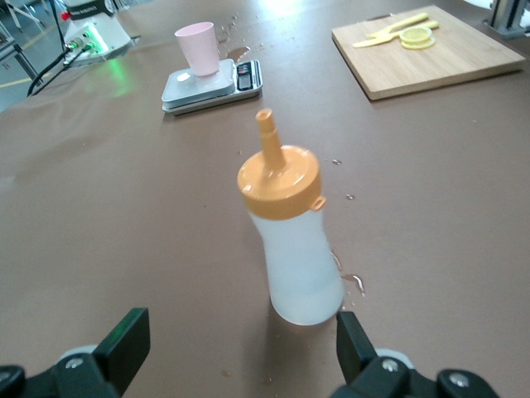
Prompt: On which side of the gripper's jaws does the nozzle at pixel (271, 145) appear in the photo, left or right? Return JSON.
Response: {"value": "right"}

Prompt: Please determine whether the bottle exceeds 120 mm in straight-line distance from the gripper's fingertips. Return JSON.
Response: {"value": false}

